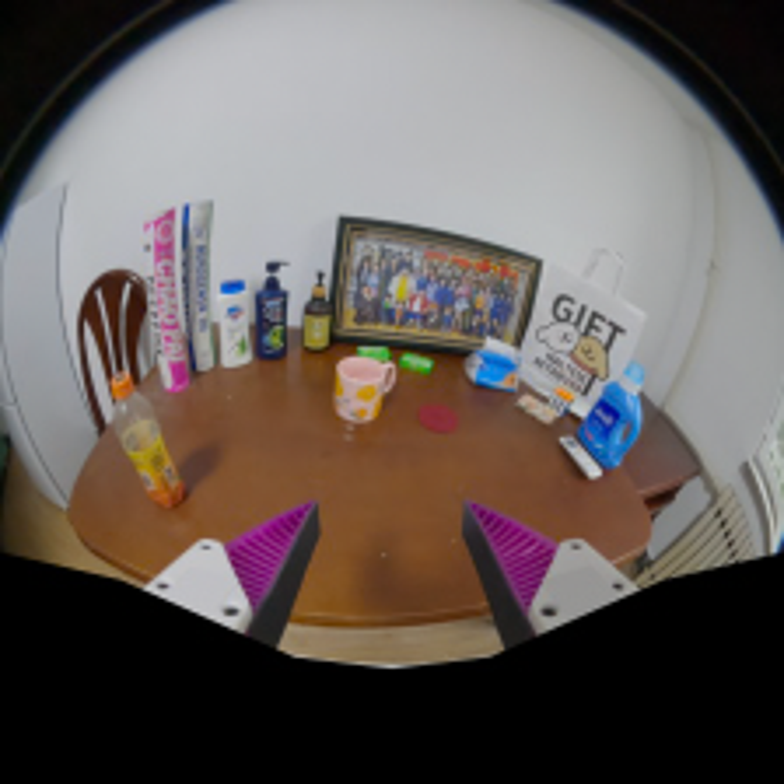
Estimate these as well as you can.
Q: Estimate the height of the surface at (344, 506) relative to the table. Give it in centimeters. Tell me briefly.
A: Its height is 0.0 centimetres.
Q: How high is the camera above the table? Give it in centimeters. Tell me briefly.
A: It's 39.2 centimetres up.
